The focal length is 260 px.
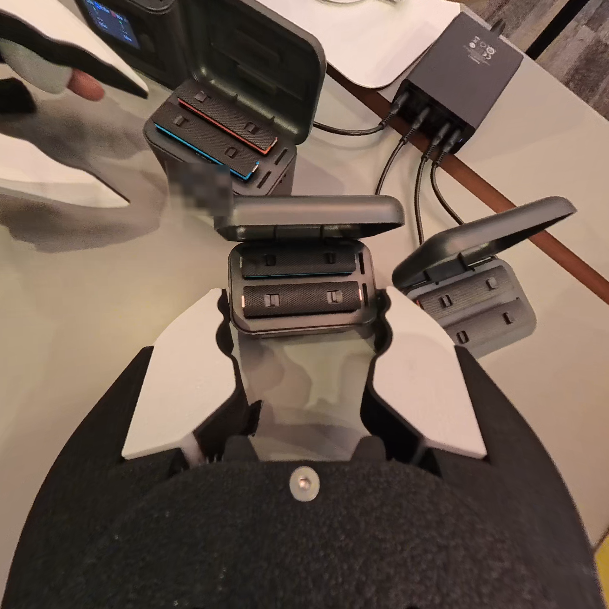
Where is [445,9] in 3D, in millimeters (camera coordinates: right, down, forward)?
(136, -286, 248)

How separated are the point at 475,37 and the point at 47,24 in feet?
0.967

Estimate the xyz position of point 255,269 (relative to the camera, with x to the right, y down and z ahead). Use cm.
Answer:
(-2.3, -1.7, 12.3)

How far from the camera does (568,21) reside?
840 mm

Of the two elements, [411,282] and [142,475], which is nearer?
[142,475]

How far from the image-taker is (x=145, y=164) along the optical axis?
182mm

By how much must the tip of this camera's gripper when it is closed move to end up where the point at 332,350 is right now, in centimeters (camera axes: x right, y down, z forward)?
(1.9, 4.0, 3.1)

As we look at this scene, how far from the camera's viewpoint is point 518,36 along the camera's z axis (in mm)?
1262

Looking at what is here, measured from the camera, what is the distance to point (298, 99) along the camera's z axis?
13.3 centimetres

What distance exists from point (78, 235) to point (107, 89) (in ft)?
0.380

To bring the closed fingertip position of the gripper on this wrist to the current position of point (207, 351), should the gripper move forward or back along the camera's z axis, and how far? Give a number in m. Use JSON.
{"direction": "back", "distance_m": 0.059}

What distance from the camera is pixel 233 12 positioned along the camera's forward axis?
0.375 feet

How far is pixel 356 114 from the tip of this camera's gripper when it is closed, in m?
0.174

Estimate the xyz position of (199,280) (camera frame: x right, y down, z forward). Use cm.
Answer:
(-7.0, -1.6, 17.2)

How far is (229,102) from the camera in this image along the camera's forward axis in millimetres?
138

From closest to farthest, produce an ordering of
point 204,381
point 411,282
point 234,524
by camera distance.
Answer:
point 234,524 < point 204,381 < point 411,282

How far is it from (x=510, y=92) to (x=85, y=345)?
410 millimetres

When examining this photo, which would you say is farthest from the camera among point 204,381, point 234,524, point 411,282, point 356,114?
point 356,114

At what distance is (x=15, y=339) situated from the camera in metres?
0.151

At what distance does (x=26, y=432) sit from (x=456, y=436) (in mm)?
212

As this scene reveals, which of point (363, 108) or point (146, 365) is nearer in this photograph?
point (146, 365)

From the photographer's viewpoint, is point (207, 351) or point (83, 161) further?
point (83, 161)

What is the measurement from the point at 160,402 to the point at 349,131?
0.701 feet

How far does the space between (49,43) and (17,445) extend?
0.678ft

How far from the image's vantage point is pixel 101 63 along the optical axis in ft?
0.438

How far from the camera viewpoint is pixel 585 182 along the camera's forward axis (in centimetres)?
23.5

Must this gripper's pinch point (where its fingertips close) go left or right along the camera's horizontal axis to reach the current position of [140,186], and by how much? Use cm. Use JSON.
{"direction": "left", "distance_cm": 11.4}
